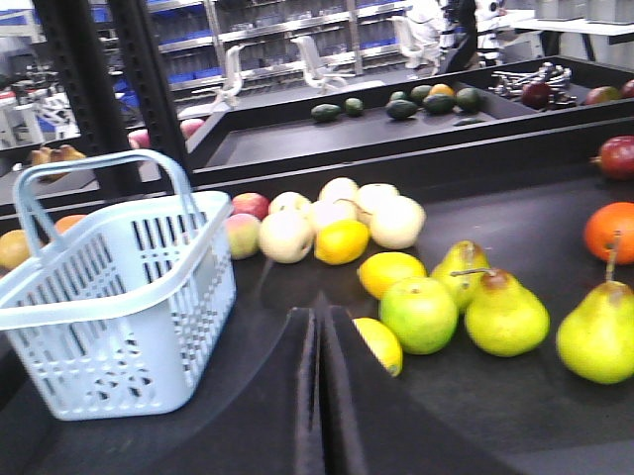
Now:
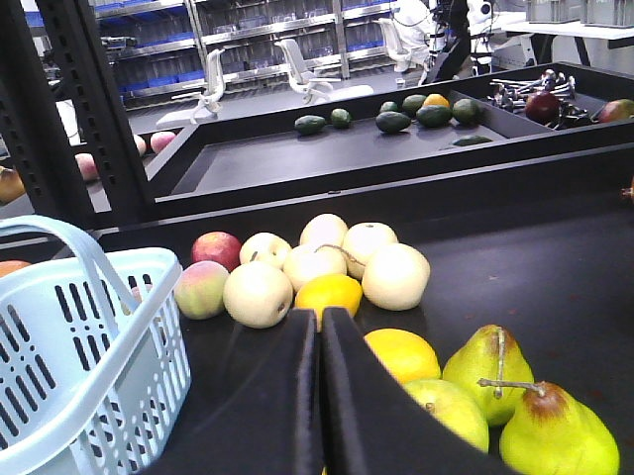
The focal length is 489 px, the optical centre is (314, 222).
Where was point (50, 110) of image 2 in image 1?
[110, 92]
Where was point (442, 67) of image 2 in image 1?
[451, 63]
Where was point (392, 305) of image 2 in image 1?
[393, 244]
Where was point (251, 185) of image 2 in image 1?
[275, 159]
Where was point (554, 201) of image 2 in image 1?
[535, 170]
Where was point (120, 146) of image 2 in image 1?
[168, 123]
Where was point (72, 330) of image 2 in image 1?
[143, 257]
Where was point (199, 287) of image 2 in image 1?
[238, 232]
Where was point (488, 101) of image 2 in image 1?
[489, 90]
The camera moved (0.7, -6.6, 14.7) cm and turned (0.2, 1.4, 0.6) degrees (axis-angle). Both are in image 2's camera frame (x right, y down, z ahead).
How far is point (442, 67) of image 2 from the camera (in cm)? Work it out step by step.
Match in image 1: (451, 63)
Lens distortion: small
Without the rotation = (451, 63) rotated by (-0.2, -1.4, -0.6) degrees = (436, 65)
Parallax in x = 436 - 442 = -6 px, too small to triangulate
Estimated depth ~ 243.9 cm
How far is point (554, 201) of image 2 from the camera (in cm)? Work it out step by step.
Match in image 1: (535, 170)
Lens distortion: small
Without the rotation = (535, 170) rotated by (-0.2, -1.4, -0.6) degrees = (520, 170)
Parallax in x = 520 - 554 = -34 px
Pixels from centre = 520 - 314 = 206 px
Depth = (focal length * move right - pixels from centre * move ahead) / parallax = (489 * 0.7 - 206 * 14.7) / (-34) = (342.3 - 3028.2) / (-34) = -2685.9 / (-34) = 79.0 cm
